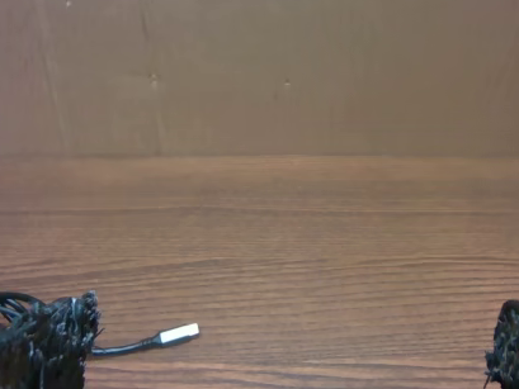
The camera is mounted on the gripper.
camera to the silver plug at (179,335) distance pls About 31 centimeters.
Where do I need to move, side to side and up and down, to be pointing at the silver plug at (179,335)? Left 9 centimeters, down 17 centimeters.
